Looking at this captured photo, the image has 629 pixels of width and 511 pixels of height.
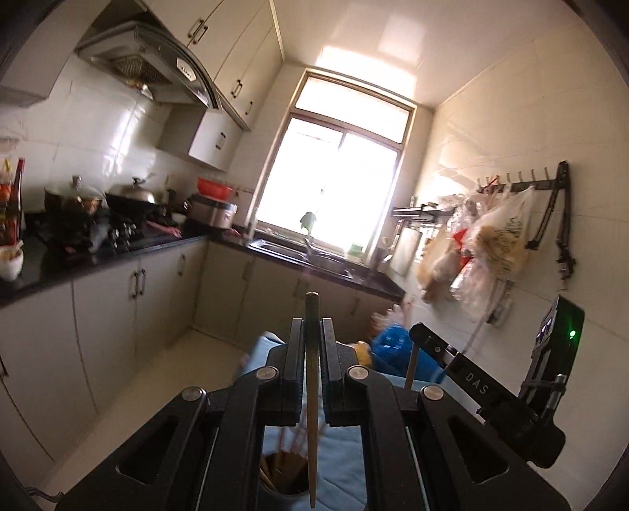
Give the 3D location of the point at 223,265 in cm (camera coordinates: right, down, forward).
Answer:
(-61.9, 1.6, 160.9)

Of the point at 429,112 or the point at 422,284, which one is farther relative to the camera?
the point at 429,112

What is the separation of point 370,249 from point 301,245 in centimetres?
63.1

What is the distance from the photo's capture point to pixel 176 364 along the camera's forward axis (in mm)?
1253

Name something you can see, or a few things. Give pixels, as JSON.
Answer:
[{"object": "wooden chopstick", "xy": [312, 424]}, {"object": "dark holder cup", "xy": [281, 477]}]

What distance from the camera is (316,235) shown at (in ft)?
7.258

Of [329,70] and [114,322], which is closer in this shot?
[114,322]

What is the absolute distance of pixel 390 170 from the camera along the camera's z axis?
210.1 centimetres

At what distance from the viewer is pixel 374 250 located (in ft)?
6.899

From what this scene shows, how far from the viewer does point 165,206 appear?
150.8cm

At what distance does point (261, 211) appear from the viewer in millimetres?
2200

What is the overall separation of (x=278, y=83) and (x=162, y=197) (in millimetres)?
1511

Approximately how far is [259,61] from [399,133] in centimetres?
148.3

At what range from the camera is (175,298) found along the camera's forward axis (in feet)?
4.278

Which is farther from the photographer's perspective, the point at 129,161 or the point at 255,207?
the point at 255,207

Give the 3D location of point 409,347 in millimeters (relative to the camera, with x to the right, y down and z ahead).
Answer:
(417, 362, 928)

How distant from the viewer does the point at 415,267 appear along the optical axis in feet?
5.184

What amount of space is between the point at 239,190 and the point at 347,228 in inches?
41.46
